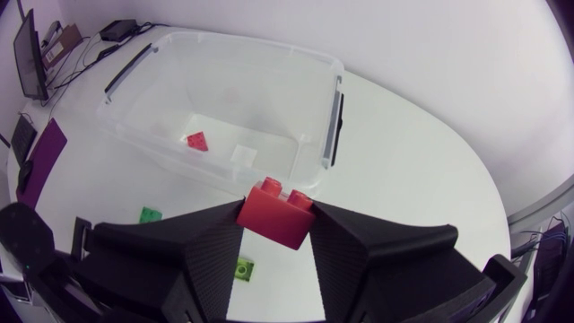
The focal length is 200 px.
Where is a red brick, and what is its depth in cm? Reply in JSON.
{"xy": [272, 209], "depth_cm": 9.1}
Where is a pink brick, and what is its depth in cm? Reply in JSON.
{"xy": [197, 141], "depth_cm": 34.9}
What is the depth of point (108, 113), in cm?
19.5
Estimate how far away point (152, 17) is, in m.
0.60
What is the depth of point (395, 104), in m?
0.46
